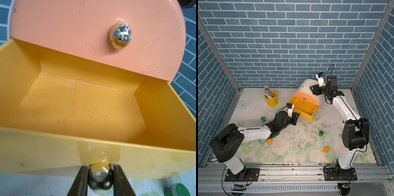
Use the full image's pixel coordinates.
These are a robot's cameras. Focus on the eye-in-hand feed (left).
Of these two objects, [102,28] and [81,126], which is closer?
[102,28]

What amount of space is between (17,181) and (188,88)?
0.670 metres

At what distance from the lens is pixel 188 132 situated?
0.402 feet

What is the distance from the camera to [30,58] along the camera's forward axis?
0.158 meters

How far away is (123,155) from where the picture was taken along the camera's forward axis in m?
0.087

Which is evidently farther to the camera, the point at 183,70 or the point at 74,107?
the point at 183,70

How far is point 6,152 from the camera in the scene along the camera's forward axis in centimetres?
8.0

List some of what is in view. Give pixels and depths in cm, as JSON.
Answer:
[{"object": "yellow-orange drawer", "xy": [83, 110], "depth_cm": 17.3}]

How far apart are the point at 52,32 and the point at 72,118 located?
0.099 m

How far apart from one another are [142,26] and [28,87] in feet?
0.540

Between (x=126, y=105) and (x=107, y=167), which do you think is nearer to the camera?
(x=107, y=167)

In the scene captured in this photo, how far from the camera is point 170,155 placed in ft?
0.301

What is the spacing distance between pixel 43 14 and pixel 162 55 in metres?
0.136

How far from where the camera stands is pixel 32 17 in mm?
107

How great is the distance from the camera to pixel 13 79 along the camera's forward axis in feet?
0.420

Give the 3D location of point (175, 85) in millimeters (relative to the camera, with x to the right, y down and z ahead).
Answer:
(396, -57, 550)

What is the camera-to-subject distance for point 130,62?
13.9 centimetres

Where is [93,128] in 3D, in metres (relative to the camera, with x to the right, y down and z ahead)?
(-0.006, 0.041, 0.158)
